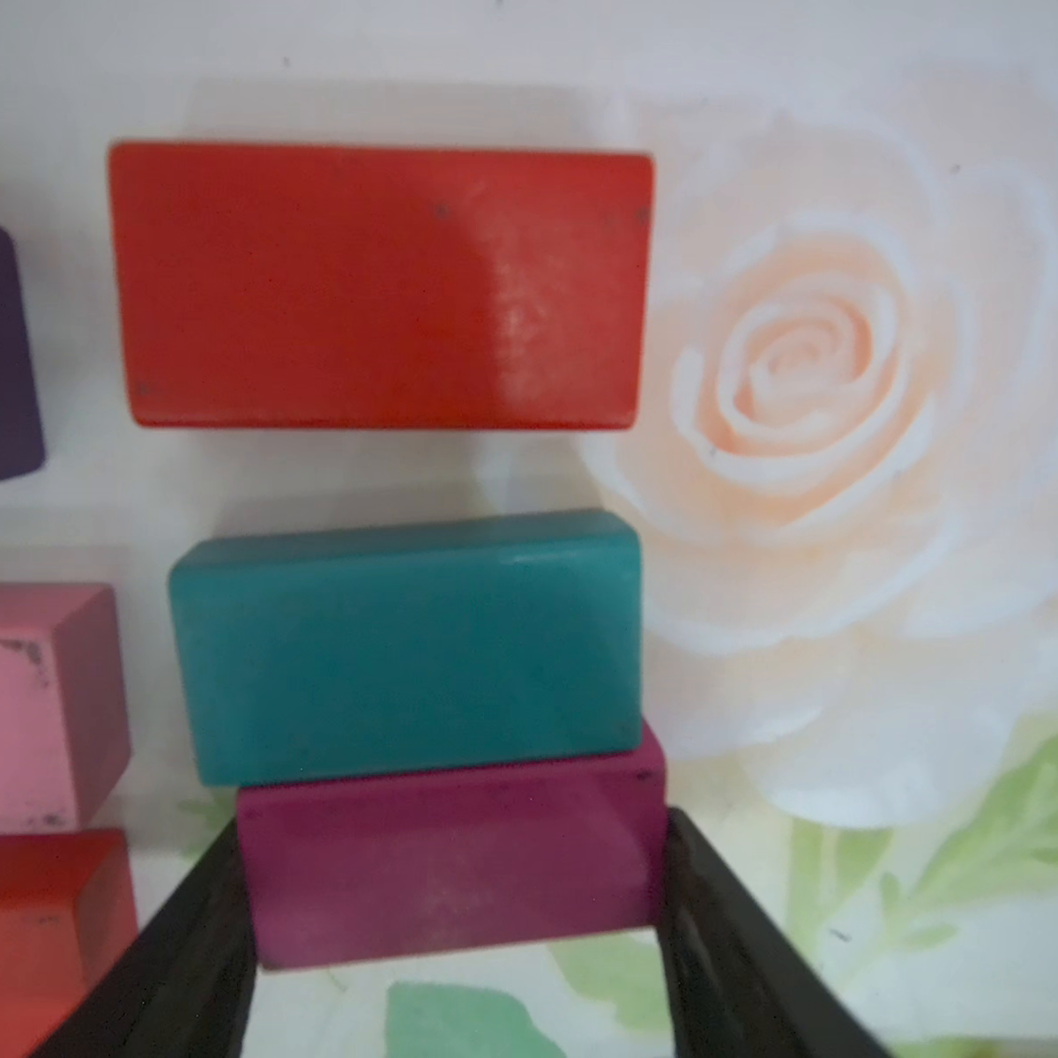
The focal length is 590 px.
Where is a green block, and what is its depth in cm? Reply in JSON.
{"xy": [405, 648], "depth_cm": 7.9}
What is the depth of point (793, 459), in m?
0.091
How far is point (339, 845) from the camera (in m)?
0.083
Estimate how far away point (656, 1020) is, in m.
0.112
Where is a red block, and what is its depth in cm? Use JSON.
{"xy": [369, 288], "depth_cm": 7.1}
